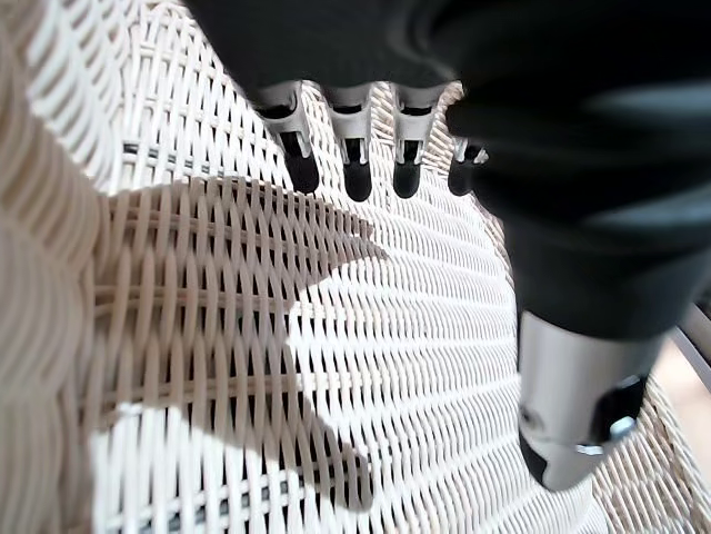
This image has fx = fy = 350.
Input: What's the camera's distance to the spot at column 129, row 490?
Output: 8.7cm
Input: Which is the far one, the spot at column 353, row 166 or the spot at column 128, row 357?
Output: the spot at column 353, row 166
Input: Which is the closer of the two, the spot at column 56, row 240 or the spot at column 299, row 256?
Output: the spot at column 56, row 240
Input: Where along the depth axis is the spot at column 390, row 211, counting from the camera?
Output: 23.0cm
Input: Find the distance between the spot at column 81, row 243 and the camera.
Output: 9.7cm
